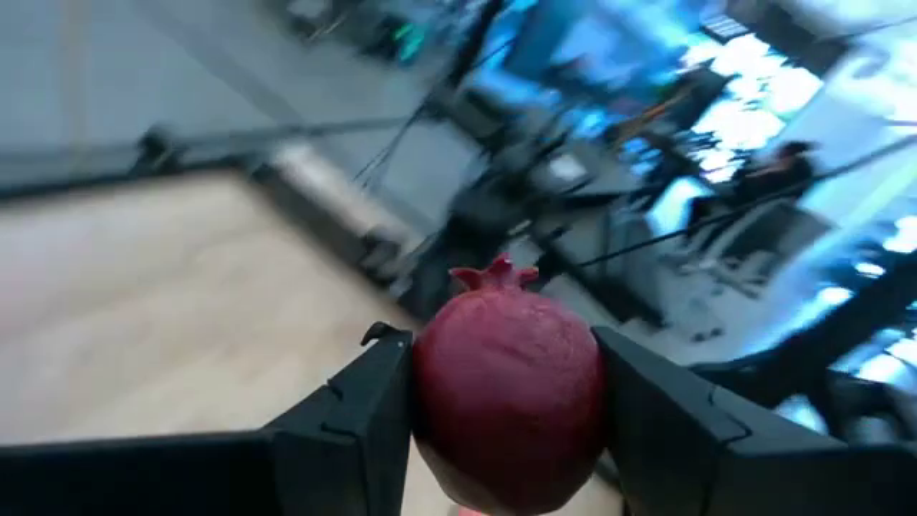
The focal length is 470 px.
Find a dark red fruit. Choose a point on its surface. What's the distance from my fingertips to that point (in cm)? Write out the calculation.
Where the fingertips would meet: at (505, 343), depth ~ 11.0 cm
Dark red fruit: at (507, 357), depth ~ 8.8 cm
Ahead = object depth - fingertip depth = 8.8 - 11.0 = -2.2 cm
Right of the fingertips ~ -0.1 cm
Down from the fingertips ~ -0.1 cm
Total distance = sqrt(ahead**2 + right**2 + down**2) = sqrt((-2.2)**2 + (-0.1)**2 + (-0.1)**2) = 2.2 cm
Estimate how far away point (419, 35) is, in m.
4.622
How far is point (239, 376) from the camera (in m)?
0.460
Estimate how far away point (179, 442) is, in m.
0.036
